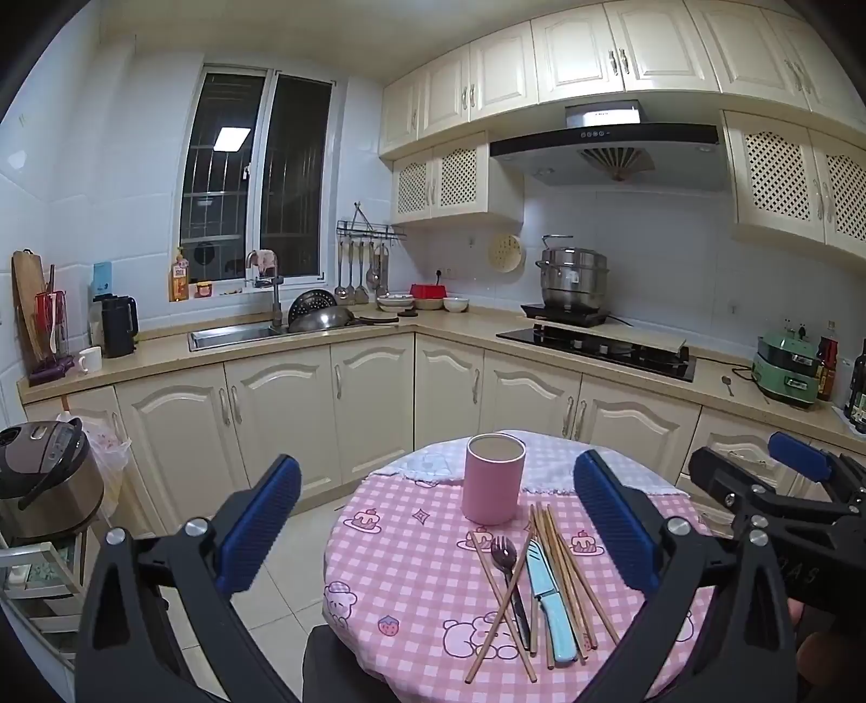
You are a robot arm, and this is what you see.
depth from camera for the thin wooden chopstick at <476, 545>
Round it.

38 cm

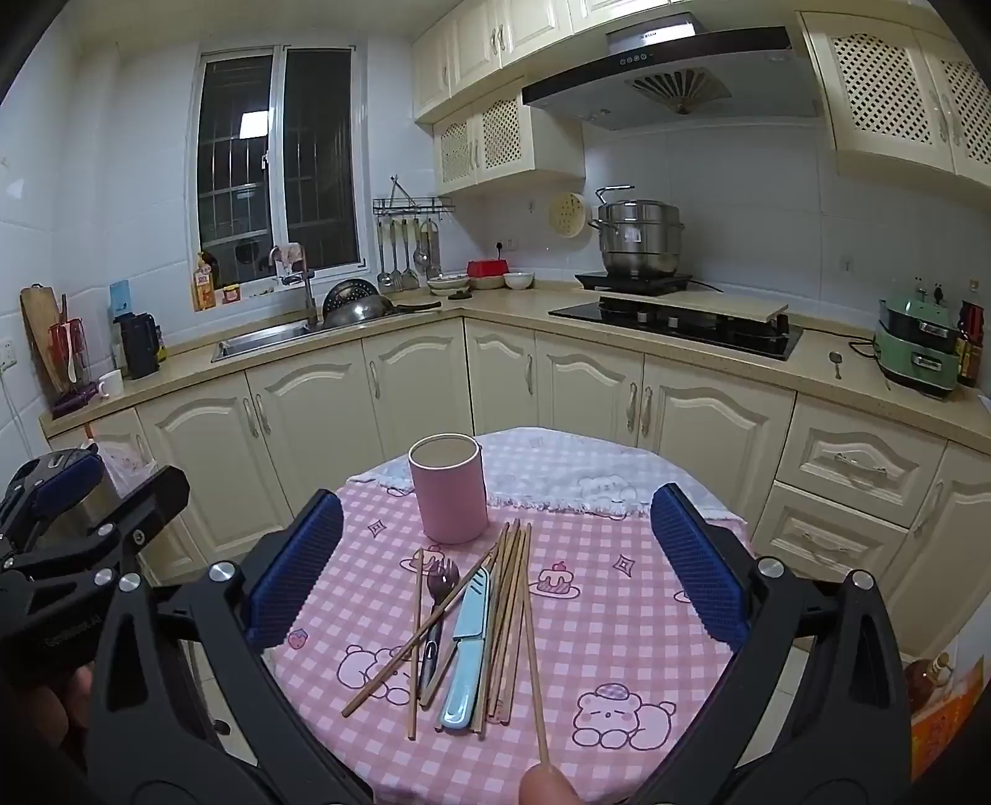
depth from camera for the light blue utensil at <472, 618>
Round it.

31 cm

